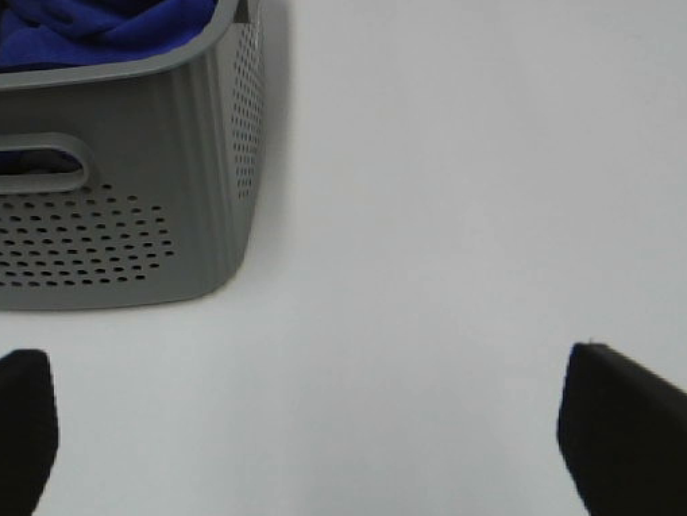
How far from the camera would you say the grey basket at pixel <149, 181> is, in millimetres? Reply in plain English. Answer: The grey basket at pixel <149, 181> is at a depth of 329 millimetres.
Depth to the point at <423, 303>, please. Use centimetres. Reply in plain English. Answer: From where the picture was taken, the point at <423, 303> is about 43.1 centimetres away.
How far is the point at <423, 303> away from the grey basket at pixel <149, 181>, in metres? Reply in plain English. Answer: Measured point to point, the point at <423, 303> and the grey basket at pixel <149, 181> are 0.192 metres apart.
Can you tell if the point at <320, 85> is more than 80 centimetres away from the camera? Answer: no
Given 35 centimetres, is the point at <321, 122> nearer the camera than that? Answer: no
